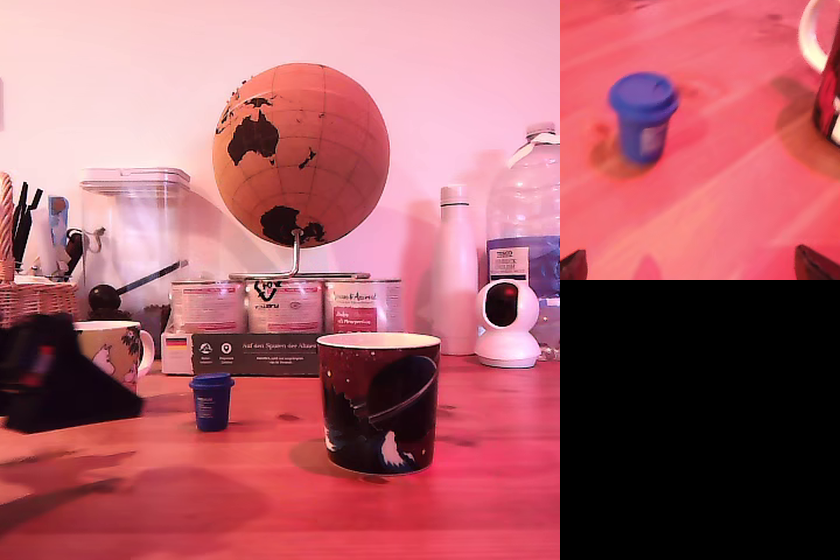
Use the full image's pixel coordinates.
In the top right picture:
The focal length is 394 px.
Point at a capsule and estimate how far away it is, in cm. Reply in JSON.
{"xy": [642, 118], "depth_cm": 18.7}
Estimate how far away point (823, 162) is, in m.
0.23
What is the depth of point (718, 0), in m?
0.38
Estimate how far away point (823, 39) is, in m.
0.34
